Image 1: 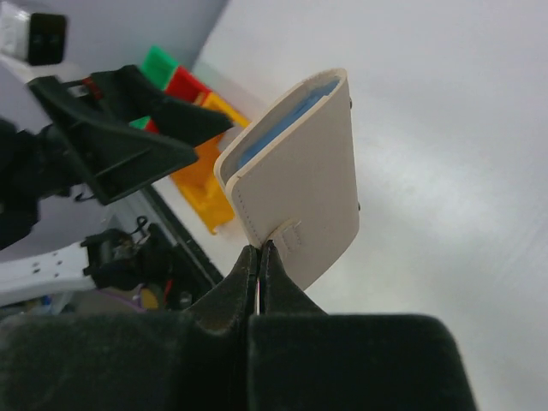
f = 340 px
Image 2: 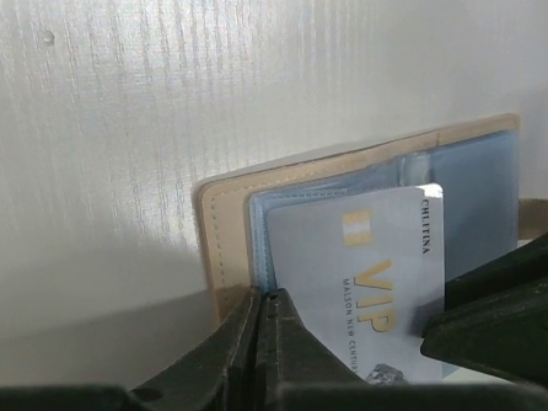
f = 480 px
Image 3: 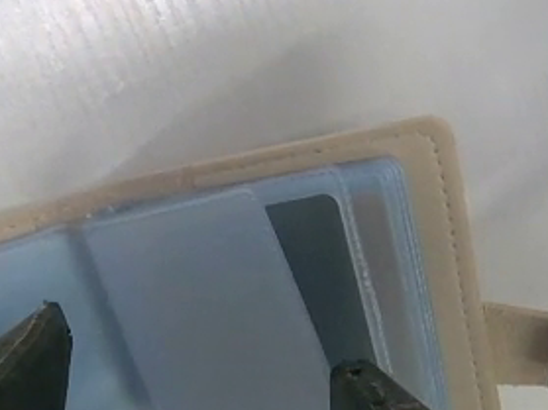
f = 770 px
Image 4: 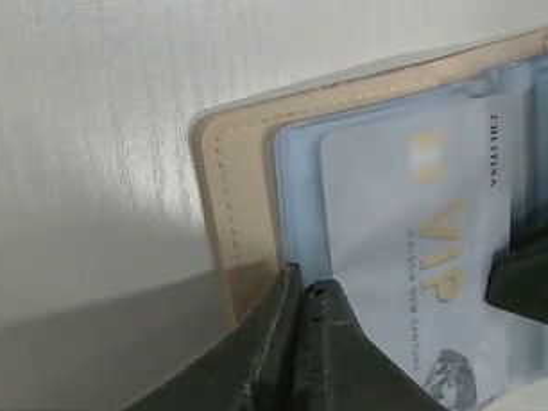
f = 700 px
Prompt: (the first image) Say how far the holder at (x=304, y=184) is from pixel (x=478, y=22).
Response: About 36.4 cm apart.

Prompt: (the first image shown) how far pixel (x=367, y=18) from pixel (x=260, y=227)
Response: My estimate is 43.2 cm.

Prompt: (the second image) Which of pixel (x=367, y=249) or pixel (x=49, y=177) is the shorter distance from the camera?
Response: That would be pixel (x=49, y=177).

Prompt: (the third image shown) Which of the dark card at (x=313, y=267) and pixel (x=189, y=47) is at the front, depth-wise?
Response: The dark card at (x=313, y=267) is nearer the lens.

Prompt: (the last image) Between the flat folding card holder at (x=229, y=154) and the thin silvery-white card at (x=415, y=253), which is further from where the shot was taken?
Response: The thin silvery-white card, by depth.

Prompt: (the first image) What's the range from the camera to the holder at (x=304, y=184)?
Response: 14.1 cm, roughly.

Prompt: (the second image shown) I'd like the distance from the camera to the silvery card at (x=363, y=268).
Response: Roughly 15.5 cm from the viewpoint.

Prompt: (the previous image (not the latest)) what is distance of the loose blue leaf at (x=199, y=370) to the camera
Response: The camera is 17.3 cm from the loose blue leaf at (x=199, y=370).

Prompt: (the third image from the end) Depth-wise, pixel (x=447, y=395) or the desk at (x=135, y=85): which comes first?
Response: Pixel (x=447, y=395), by the look of it.

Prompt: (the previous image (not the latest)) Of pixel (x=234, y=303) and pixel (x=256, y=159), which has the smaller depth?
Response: Closer: pixel (x=234, y=303)

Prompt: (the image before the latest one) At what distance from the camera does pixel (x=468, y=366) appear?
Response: Close to 16.3 cm.

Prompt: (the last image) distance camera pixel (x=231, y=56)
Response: Roughly 13.7 cm.

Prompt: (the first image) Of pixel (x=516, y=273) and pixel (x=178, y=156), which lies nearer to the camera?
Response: The closer one is pixel (x=178, y=156).

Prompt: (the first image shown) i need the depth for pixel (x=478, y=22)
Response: About 36.5 cm from the camera.

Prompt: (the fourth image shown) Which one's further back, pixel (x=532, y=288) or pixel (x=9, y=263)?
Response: Pixel (x=532, y=288) is deeper.

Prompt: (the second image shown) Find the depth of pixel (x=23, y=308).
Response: It's about 11.5 cm away.

